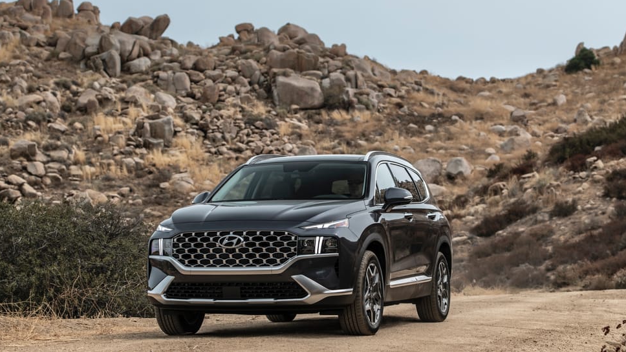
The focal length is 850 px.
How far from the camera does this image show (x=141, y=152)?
1322 inches

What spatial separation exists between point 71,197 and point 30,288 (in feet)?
60.9

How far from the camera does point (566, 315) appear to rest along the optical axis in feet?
37.4

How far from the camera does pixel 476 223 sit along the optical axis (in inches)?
1139

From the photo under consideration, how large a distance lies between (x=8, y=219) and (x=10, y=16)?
38650 mm

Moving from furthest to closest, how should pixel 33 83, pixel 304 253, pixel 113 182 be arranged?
pixel 33 83
pixel 113 182
pixel 304 253

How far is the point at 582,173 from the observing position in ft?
97.6

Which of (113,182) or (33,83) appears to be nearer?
(113,182)

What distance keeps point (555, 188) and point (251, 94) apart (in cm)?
1822

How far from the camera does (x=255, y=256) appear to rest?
7.56 metres

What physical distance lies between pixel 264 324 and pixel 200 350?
3816 mm

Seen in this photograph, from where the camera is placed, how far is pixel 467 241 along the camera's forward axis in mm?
27403

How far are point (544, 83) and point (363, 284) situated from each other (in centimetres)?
4966

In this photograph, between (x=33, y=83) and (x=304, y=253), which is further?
(x=33, y=83)

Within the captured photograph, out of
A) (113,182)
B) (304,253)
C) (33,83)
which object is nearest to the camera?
(304,253)

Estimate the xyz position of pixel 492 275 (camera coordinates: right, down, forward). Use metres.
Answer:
(4.94, 2.75, 23.42)

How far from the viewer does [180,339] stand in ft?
25.7

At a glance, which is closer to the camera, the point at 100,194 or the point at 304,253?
the point at 304,253

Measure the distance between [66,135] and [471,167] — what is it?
54.1 feet

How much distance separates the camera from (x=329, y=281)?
757cm

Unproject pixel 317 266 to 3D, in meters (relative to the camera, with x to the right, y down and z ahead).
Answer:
(0.04, 0.80, 7.57)

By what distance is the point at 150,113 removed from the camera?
37.5 metres

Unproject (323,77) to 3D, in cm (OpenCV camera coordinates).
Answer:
(53, -523, 4515)
